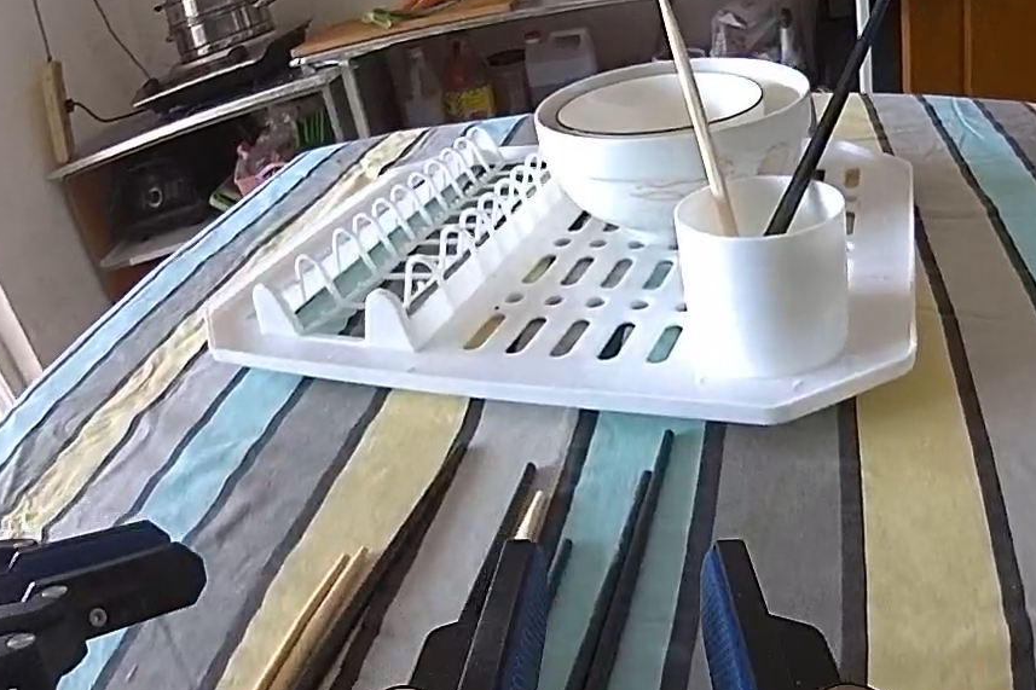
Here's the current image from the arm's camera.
Q1. If you cut the photo in half but wanted to keep the white cup, which half would you keep, right or left?
A1. right

Q2. Is the white cup lost if only the left half of the frame is kept?
A2. yes

